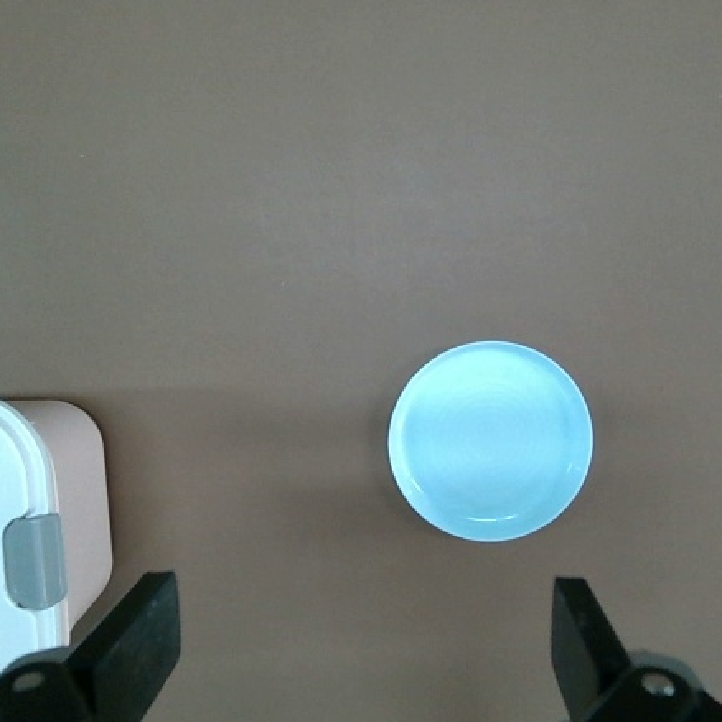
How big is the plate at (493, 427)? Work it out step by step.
Real size ≈ 18.5 cm
Edges: (389, 441), (592, 441)
Size in pixels = 592 - 389 = 203 px
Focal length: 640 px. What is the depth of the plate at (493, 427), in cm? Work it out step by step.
Distance from the camera = focal length · real size / size in pixels = 640 · 18.5 / 203 = 58.3 cm
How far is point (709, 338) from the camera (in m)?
0.589
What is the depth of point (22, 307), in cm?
58.2
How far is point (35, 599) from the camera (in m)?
0.443
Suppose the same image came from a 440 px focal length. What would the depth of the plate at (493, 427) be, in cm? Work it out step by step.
Distance from the camera = focal length · real size / size in pixels = 440 · 18.5 / 203 = 40.1 cm
